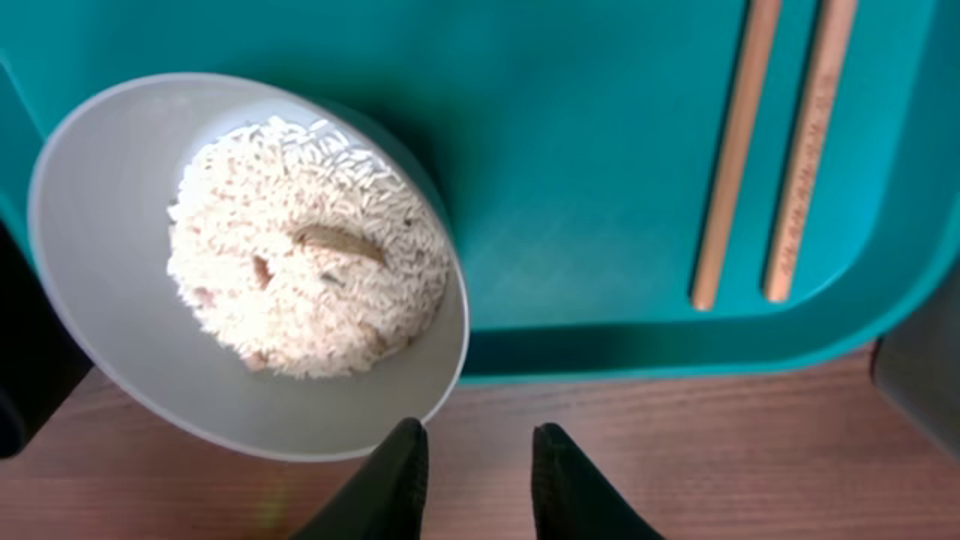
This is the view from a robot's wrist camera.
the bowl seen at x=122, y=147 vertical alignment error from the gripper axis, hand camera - 4.5cm up
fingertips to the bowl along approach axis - 6.1cm
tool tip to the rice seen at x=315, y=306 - 9.2cm
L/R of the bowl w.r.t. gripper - left
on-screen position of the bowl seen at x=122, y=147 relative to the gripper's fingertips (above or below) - above
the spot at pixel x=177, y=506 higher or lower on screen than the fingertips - lower
